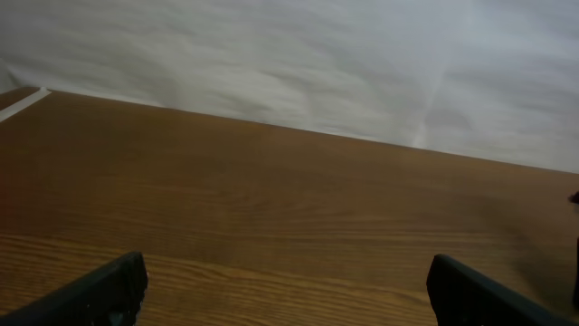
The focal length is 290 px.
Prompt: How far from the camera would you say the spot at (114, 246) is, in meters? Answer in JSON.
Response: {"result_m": 0.304}

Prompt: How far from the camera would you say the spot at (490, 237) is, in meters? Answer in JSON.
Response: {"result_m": 0.406}

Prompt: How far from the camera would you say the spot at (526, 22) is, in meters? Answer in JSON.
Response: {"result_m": 0.518}

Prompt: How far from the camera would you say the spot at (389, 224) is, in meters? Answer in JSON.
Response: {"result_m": 0.402}

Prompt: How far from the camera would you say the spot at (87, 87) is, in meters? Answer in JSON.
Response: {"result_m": 0.627}

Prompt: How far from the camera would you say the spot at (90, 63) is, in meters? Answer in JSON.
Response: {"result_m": 0.601}

